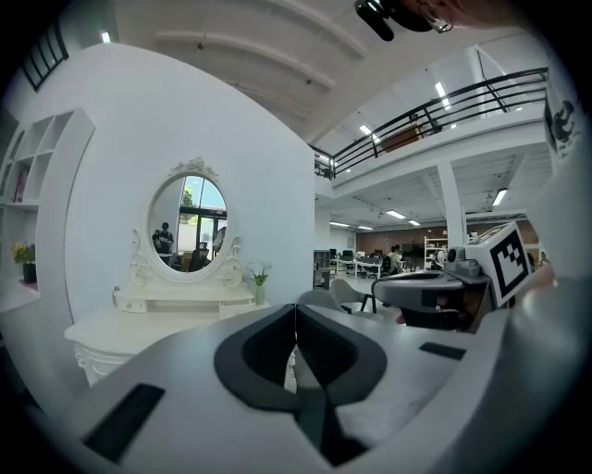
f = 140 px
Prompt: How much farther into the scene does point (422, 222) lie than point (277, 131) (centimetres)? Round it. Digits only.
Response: 339

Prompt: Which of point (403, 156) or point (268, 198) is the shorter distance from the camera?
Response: point (268, 198)

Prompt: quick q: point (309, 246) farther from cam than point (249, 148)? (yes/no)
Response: Yes.

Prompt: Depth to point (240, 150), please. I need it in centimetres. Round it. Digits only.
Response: 84

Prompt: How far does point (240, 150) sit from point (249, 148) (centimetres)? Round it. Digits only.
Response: 7

